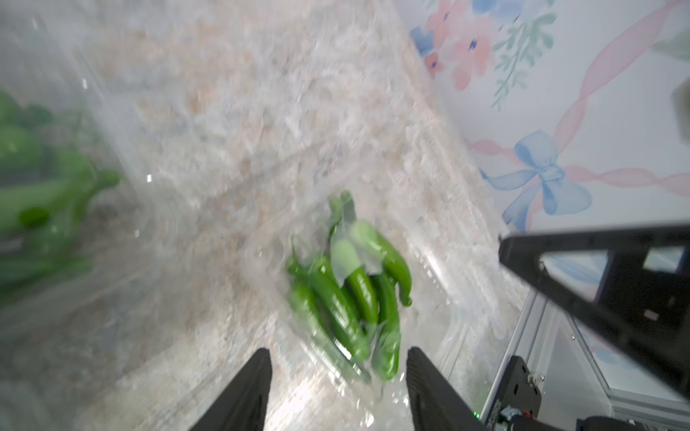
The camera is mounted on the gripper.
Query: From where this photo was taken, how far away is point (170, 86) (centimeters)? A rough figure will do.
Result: 19 cm
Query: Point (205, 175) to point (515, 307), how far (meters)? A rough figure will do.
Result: 0.45 m
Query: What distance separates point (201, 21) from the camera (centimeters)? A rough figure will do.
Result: 21 cm
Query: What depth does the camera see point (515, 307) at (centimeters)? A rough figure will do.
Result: 38 cm
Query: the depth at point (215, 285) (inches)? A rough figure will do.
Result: 7 in
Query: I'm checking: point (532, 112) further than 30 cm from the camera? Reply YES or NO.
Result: YES
